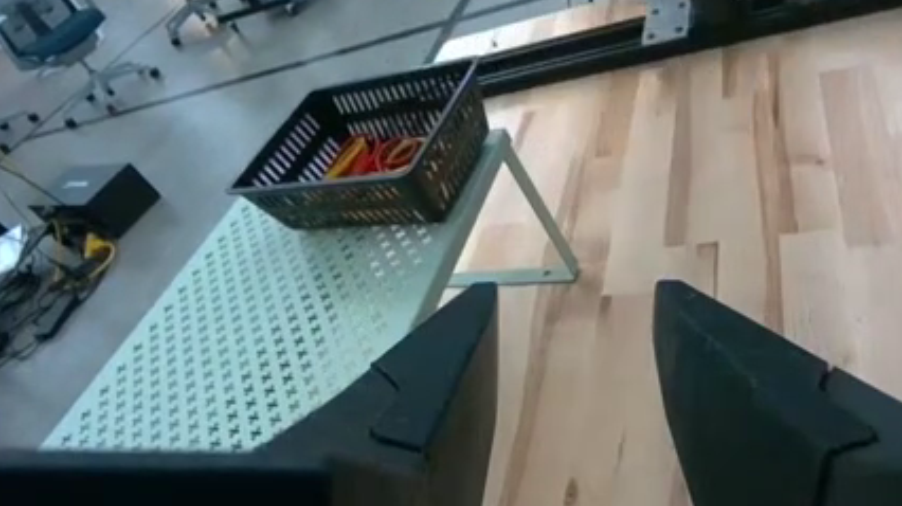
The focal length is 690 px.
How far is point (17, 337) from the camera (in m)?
2.835
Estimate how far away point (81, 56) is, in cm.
467.3
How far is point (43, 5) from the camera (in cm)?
453.5
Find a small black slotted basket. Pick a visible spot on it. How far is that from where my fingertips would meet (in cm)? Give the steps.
Where the fingertips would meet: at (580, 306), depth ≈ 11.0 cm
Small black slotted basket: at (422, 102), depth ≈ 47.6 cm
Ahead = object depth - fingertip depth = 47.6 - 11.0 = 36.6 cm
Right of the fingertips ≈ -7.6 cm
Down from the fingertips ≈ -7.7 cm
Distance = √(ahead² + right² + down²) = √(36.6² + (-7.6)² + (-7.7)²) = 38.2 cm
